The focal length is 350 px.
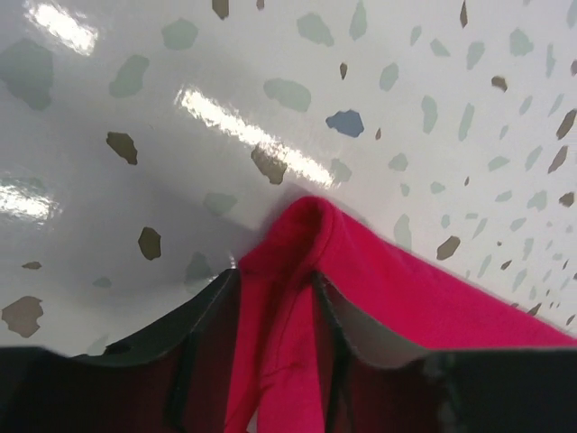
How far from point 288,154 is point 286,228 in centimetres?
3.2

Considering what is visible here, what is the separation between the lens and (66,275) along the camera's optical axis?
0.419ft

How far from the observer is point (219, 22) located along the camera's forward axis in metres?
0.12

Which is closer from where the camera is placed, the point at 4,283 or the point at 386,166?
the point at 4,283

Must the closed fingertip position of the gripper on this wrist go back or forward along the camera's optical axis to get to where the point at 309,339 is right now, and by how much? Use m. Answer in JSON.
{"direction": "forward", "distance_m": 0.029}

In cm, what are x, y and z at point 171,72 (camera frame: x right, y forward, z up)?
(-4.2, 12.0, 5.0)

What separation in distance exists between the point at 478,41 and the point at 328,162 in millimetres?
98

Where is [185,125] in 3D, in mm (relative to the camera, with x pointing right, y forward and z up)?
(-40, 127, 34)

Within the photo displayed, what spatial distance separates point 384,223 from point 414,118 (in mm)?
54

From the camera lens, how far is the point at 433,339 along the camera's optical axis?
8.99 inches

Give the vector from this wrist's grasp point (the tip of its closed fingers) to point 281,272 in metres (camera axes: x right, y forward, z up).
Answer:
(0.002, 0.011, 0.000)

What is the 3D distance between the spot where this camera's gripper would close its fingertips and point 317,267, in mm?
20

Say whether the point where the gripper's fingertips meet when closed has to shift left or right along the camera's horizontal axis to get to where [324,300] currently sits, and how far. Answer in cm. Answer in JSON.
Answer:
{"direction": "right", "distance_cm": 1.7}

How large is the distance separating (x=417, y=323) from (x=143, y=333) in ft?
0.58

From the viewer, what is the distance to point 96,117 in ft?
0.38

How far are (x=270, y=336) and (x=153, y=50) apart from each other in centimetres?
12.9

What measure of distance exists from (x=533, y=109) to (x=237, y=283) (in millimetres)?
197

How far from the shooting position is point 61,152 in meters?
0.11

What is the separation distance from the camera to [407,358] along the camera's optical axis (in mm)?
65

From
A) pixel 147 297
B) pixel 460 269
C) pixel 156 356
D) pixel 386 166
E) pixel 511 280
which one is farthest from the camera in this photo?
pixel 511 280

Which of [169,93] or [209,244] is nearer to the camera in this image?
[169,93]

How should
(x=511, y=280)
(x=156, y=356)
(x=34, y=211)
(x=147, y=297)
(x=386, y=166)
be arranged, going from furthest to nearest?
1. (x=511, y=280)
2. (x=386, y=166)
3. (x=147, y=297)
4. (x=34, y=211)
5. (x=156, y=356)

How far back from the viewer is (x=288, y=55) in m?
0.14

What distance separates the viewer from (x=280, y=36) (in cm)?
13.1

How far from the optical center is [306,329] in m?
0.17

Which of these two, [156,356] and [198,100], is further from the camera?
[198,100]

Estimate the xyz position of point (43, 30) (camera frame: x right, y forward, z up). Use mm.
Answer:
(-74, 102, 56)
